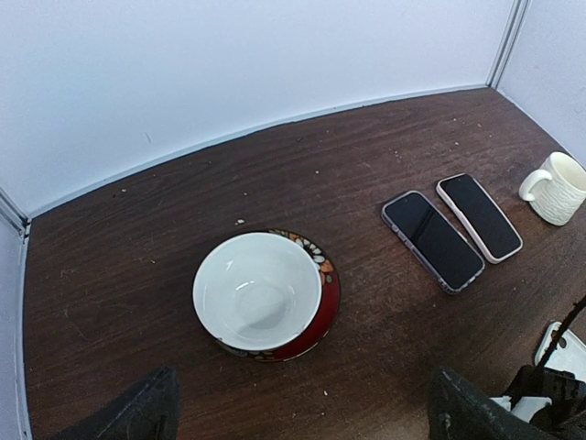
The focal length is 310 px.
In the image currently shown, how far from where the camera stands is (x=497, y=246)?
14.49 inches

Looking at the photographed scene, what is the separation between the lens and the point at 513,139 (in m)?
0.53

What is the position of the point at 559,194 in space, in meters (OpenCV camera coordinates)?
(0.404, -0.054, 0.362)

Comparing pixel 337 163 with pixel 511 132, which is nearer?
pixel 337 163

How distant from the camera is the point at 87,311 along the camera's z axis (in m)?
0.32

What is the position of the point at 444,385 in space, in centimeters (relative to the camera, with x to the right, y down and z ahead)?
(4.5, 4.9, 8.2)

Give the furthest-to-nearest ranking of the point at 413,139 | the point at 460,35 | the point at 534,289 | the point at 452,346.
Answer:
1. the point at 460,35
2. the point at 413,139
3. the point at 534,289
4. the point at 452,346

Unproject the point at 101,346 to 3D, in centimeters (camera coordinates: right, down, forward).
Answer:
(-23.8, 14.0, 29.6)

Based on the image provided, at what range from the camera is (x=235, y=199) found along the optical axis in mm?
425

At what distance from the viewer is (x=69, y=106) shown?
1.149ft

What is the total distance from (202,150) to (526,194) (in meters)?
0.54

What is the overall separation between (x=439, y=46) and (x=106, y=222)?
0.73m

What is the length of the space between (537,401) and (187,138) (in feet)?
1.94

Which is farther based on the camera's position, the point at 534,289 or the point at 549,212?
the point at 549,212

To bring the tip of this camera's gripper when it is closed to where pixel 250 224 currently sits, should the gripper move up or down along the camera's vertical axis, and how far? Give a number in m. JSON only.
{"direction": "up", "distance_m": 0.060}

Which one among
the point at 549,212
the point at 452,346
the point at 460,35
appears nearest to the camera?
the point at 452,346

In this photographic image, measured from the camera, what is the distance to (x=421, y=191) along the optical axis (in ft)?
1.43

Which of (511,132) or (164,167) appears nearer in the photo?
(164,167)

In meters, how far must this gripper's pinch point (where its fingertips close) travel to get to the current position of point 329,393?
0.22

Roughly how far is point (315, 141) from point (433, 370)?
384 millimetres

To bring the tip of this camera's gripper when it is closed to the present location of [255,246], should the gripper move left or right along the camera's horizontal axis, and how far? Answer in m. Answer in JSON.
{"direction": "left", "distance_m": 0.047}

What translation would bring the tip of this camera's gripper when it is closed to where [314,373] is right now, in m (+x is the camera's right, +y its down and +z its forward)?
(0.013, 0.094, 0.198)

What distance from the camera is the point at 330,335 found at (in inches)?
12.42

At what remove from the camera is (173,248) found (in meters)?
0.38

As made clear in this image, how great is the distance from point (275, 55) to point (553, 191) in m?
0.50

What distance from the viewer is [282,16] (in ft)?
1.32

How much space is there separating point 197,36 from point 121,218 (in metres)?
0.29
